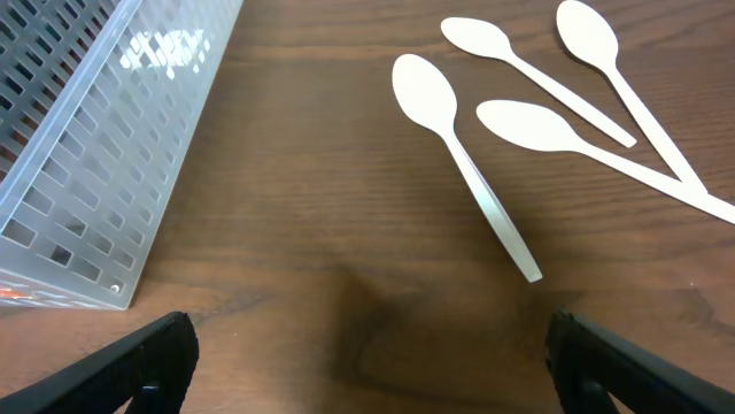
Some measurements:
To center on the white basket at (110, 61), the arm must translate left.
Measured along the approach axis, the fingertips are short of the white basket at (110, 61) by 0.116 meters.
